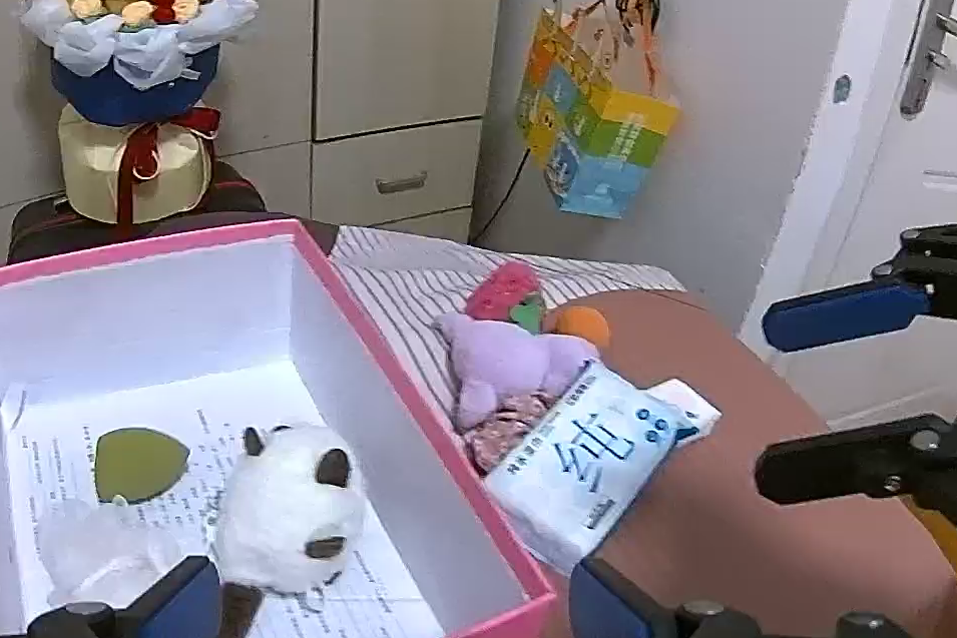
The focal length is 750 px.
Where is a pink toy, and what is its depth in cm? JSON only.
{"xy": [503, 288], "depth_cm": 51.9}
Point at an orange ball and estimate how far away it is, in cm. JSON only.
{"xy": [582, 322], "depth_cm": 52.5}
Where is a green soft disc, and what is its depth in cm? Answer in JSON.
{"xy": [139, 465], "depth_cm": 38.4}
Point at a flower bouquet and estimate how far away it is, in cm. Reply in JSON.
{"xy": [134, 77], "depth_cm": 70.3}
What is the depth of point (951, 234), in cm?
20.5
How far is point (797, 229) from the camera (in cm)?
81.3
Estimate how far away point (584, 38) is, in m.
0.909
